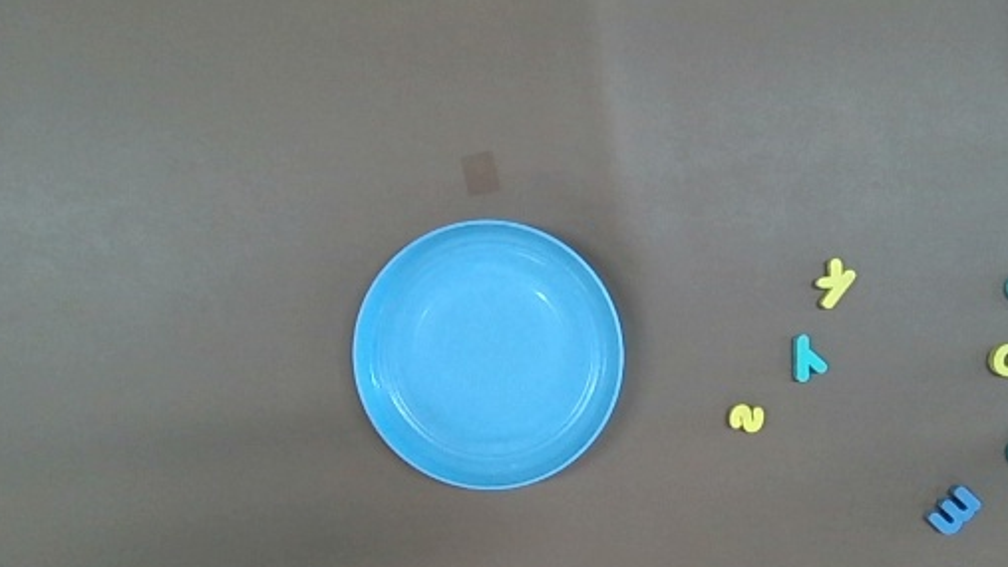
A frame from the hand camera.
(1) Verify: width of the blue plate located at (488, 341) > 40 cm? Answer in JSON.
Solution: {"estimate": false}
(2) Depth to the blue plate located at (488, 341), please. Report lengths in cm. Answer in JSON.
Solution: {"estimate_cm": 57.8}
